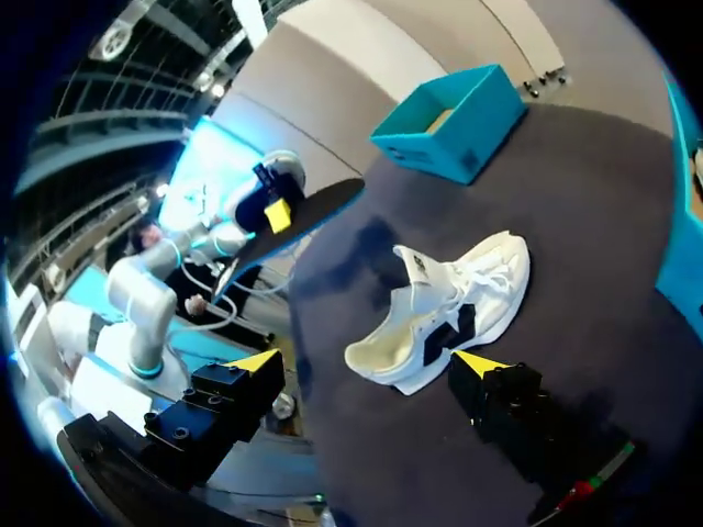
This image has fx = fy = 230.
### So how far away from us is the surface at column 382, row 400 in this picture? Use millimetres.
Roughly 352 millimetres from the viewpoint.

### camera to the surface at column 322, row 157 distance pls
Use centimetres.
About 175.8 centimetres.

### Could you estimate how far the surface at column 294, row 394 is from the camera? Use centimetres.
About 190.6 centimetres.

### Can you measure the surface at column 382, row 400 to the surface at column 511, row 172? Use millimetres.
approx 483 millimetres

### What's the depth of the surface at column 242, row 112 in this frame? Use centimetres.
Roughly 135.0 centimetres from the viewpoint.

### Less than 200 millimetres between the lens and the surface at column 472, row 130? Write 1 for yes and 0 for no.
0

